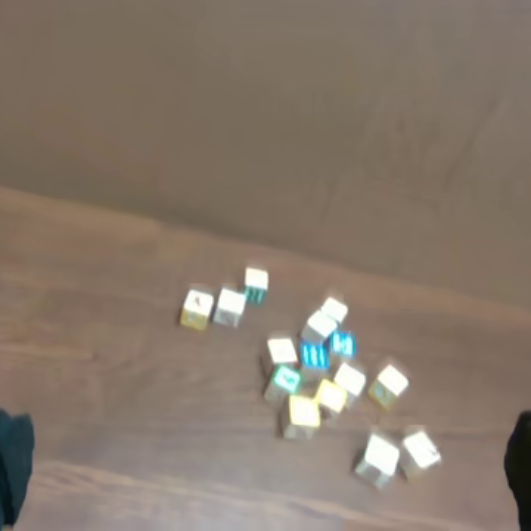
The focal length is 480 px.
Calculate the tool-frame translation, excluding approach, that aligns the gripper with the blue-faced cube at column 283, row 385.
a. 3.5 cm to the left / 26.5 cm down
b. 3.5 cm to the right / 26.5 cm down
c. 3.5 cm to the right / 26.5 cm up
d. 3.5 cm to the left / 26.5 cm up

b.

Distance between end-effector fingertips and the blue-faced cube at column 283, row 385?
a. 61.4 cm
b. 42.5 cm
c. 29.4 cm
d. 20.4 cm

b.

